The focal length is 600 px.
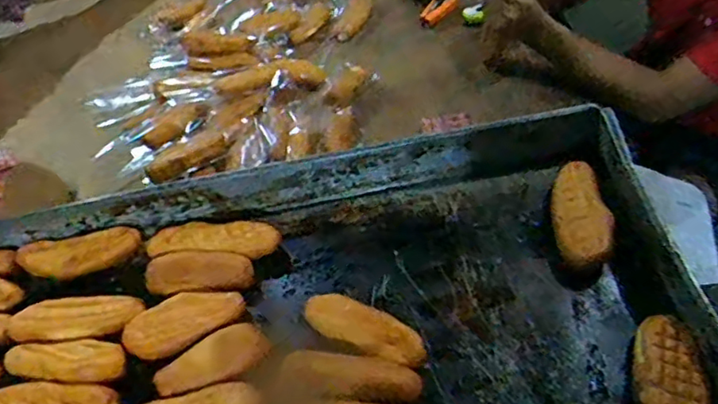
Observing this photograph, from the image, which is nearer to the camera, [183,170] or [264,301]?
[264,301]

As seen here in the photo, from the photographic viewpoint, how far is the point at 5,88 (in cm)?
121.3

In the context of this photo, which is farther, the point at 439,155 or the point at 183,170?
the point at 183,170

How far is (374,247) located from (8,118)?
93.0 cm

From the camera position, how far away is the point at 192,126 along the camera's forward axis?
39.46 inches

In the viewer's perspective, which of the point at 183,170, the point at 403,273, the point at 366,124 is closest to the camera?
the point at 403,273

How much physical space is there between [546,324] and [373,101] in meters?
0.596

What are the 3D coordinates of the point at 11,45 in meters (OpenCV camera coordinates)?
(-0.703, -0.316, 1.223)

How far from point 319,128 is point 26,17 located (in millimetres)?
702

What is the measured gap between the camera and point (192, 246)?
65.9 cm

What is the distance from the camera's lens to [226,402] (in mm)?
554

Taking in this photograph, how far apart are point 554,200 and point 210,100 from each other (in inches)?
24.51

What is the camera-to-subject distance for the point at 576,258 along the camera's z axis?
0.590m

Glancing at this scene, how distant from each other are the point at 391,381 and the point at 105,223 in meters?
0.382

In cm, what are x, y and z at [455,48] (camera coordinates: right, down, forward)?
(19.1, -30.3, 119.7)

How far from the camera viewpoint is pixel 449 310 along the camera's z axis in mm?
600

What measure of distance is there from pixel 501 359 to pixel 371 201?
0.228 meters

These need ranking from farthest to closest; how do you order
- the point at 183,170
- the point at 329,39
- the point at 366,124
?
the point at 329,39 > the point at 366,124 > the point at 183,170

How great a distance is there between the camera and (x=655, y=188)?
0.900m

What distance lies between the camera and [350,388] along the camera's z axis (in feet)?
1.758

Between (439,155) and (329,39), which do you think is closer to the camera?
(439,155)

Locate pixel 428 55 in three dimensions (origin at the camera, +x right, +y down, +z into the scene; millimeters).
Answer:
(141, -297, 1224)

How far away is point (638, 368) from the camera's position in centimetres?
50.8
